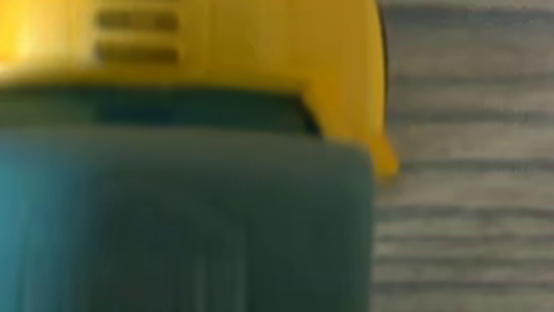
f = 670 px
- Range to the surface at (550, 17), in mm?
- 123 mm
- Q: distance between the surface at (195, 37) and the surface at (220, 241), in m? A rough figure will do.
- 0.02 m
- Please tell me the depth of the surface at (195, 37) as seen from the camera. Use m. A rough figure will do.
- 0.06 m
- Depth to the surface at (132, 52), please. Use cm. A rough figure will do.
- 6 cm
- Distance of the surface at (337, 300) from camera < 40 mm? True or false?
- false
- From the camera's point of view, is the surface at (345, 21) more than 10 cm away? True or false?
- false
